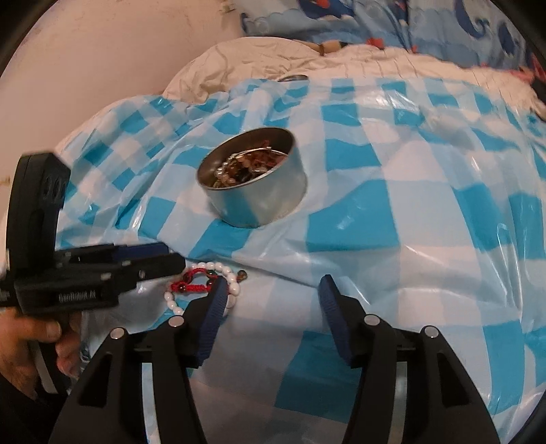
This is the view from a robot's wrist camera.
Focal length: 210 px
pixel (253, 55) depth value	66.0 centimeters
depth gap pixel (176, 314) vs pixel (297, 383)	5.3 centimeters
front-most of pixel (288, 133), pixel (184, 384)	Pixel (184, 384)
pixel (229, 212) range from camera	18.2 centimeters
